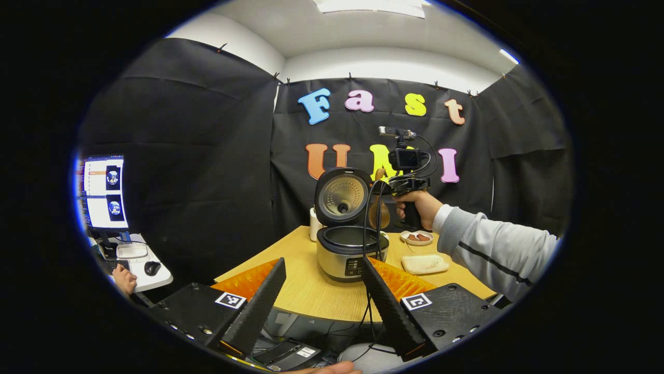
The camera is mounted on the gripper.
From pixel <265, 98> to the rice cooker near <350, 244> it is 124.6 centimetres.
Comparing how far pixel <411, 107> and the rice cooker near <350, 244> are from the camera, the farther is pixel <411, 107>.
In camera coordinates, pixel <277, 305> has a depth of 31.8 centimetres.
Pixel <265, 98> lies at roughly 101.0 centimetres from the camera.
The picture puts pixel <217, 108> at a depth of 68.5 centimetres.
